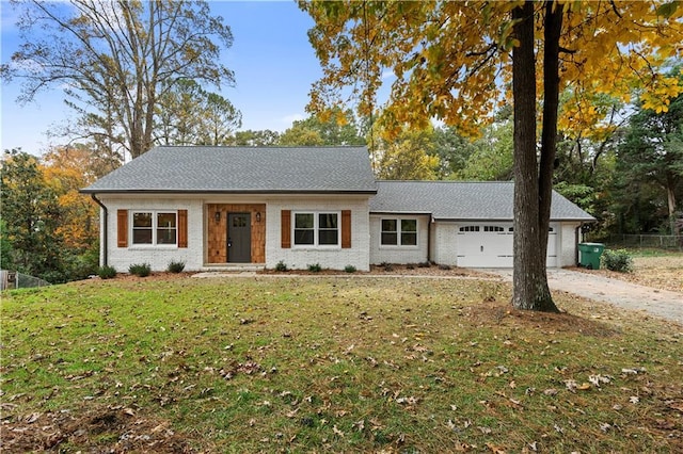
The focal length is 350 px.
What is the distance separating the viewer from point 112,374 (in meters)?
3.87

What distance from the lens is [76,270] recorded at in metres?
16.2

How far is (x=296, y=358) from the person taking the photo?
4297mm

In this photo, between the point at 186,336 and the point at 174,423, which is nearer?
the point at 174,423

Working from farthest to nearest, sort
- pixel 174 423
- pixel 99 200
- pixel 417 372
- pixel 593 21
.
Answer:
pixel 99 200 > pixel 593 21 > pixel 417 372 > pixel 174 423

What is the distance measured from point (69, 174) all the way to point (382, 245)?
22.2m

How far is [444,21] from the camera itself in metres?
5.56

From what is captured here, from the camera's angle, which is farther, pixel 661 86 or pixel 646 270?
pixel 646 270

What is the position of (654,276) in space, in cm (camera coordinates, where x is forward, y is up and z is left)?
(1345, -192, -1211)

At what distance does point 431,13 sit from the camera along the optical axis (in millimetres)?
5699

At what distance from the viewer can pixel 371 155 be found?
97.5 ft

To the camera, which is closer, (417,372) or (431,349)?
(417,372)

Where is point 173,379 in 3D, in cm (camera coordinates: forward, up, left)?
(372, -164, 180)

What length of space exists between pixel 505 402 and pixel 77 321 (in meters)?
6.70

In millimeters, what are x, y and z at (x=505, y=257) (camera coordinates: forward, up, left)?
(15664, -1370, -7379)

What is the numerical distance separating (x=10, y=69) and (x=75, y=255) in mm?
9692

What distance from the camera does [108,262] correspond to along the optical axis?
13.0 meters

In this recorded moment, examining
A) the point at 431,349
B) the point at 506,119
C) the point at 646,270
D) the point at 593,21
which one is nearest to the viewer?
the point at 431,349

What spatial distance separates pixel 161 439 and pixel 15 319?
18.4 ft

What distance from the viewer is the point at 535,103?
5.91m

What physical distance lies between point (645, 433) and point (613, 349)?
7.20 ft

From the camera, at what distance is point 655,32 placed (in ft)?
16.8

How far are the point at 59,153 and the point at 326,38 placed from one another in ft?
89.6
